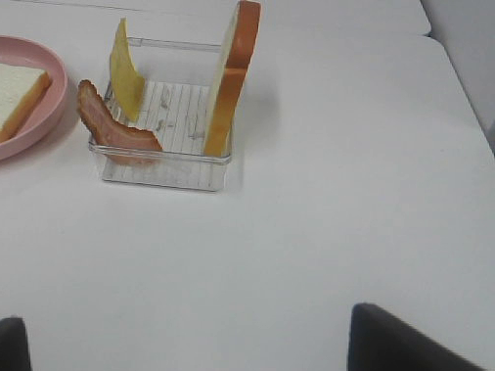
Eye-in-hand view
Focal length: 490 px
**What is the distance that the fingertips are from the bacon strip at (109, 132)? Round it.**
37 centimetres

